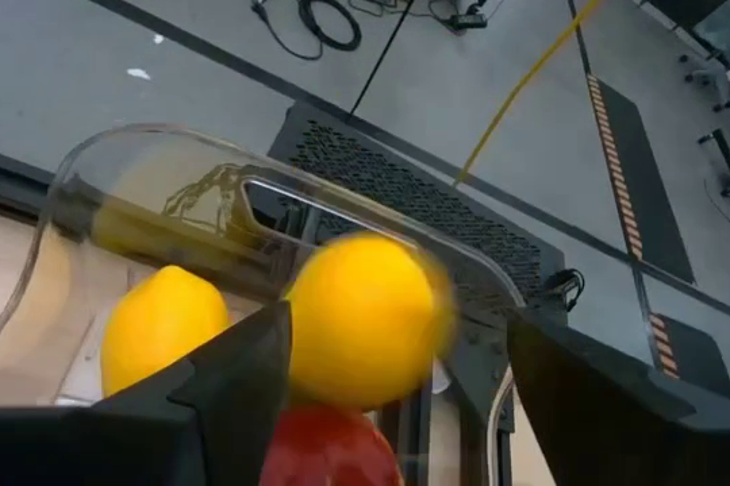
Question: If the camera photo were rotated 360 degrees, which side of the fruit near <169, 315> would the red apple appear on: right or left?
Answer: Right

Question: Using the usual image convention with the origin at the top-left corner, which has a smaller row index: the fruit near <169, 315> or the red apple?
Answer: The fruit

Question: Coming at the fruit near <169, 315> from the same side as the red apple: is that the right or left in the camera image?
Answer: Right

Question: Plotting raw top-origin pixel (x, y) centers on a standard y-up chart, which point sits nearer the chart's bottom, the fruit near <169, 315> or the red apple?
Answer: The fruit

